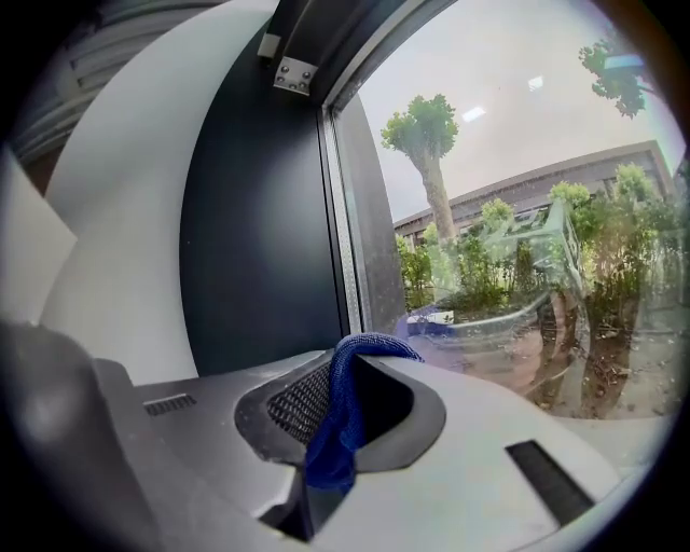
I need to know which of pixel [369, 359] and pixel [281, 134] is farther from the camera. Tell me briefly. Probably pixel [281, 134].
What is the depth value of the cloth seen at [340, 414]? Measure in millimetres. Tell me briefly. 88 mm or so.
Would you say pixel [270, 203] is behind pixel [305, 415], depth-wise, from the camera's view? yes
